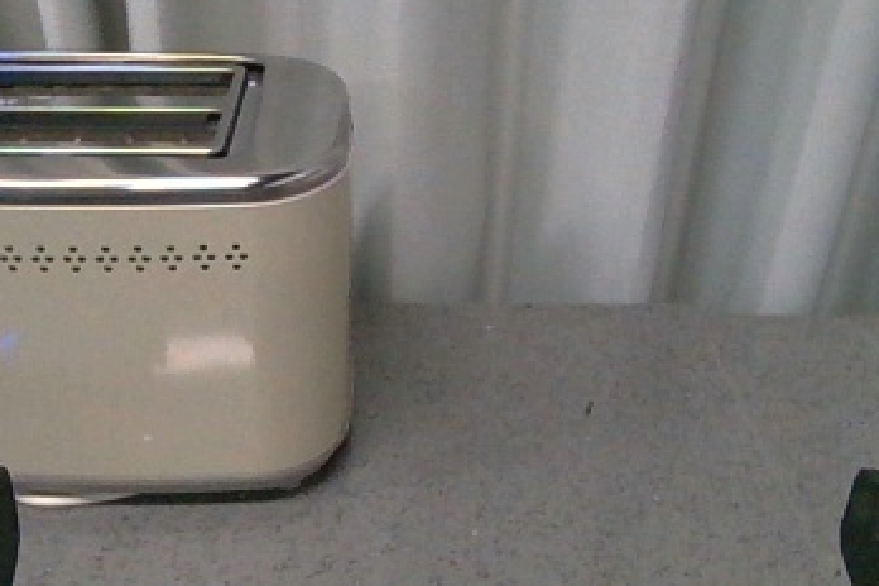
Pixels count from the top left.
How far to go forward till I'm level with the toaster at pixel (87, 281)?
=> About 0.283 m
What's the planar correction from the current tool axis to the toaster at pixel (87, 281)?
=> Left: 0.108 m and down: 0.144 m
